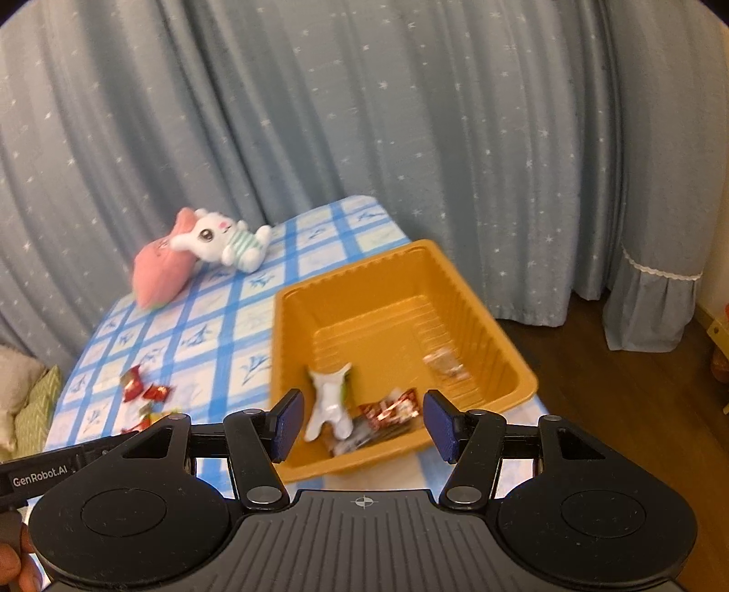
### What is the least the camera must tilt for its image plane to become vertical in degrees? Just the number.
35

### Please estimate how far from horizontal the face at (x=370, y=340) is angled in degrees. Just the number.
1

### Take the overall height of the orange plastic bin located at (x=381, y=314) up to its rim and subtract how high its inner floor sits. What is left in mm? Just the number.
67

